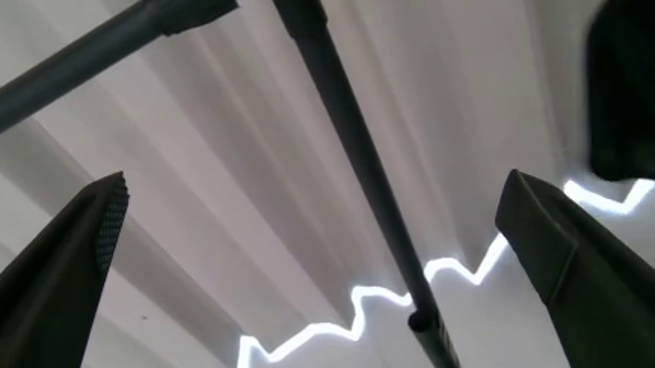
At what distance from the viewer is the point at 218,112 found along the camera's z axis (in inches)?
33.64

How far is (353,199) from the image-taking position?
1089 mm

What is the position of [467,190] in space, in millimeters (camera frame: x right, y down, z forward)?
(318, 17, 1180)

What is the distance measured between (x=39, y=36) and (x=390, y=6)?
0.545 metres

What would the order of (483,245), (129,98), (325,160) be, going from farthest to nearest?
(483,245) > (325,160) > (129,98)

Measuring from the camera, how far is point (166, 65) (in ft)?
2.513

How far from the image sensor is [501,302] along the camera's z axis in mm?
1188

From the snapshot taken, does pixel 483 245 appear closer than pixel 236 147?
No

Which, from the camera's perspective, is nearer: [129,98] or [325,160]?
[129,98]

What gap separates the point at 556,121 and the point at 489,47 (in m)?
0.290

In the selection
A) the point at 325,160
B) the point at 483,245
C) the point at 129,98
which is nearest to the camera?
the point at 129,98

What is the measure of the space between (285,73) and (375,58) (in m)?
0.162

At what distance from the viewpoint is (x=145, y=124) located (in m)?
0.826

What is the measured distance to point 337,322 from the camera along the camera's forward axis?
4.202 feet

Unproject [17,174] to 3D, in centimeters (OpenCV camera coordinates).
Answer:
(-54.2, -1.8, 80.1)

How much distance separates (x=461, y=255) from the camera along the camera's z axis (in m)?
1.257

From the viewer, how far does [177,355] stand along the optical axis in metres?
1.233

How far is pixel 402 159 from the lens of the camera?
1.063 m

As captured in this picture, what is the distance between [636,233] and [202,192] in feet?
3.230

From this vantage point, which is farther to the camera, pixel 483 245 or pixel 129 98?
pixel 483 245

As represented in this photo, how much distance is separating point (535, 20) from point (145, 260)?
2.957 ft

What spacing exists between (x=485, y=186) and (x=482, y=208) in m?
0.065

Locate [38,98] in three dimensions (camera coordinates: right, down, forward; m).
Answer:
(-0.153, -0.045, 0.245)
